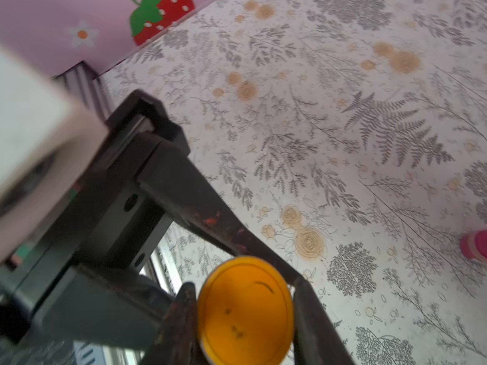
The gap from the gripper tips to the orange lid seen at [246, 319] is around 0.012 meters.
